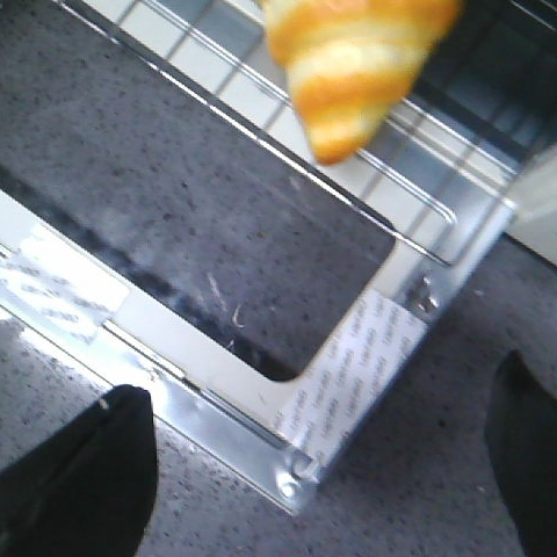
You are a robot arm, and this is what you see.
the bread lateral position vs fingertips: right: 0.011 m
hand-cam up/down offset from the gripper's centerline to the bread: up: 0.069 m
remaining stroke from fingertips to the bread: 0.093 m
